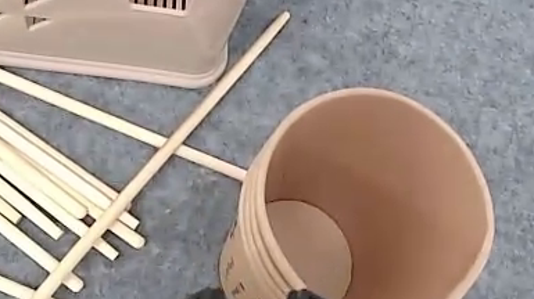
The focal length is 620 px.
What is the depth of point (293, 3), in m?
0.328
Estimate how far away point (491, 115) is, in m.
0.343
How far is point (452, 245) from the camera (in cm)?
20.3
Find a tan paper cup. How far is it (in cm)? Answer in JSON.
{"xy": [365, 208], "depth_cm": 25.5}
